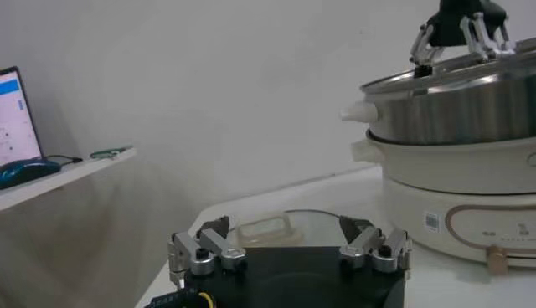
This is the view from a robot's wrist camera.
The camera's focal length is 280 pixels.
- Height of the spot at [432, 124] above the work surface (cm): 17
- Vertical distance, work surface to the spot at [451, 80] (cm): 21
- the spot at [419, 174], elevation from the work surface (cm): 11
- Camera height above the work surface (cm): 25
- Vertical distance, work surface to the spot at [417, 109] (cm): 19
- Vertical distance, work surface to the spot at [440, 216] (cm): 6
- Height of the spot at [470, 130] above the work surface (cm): 16
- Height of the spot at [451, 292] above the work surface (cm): 0
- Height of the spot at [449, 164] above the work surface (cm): 13
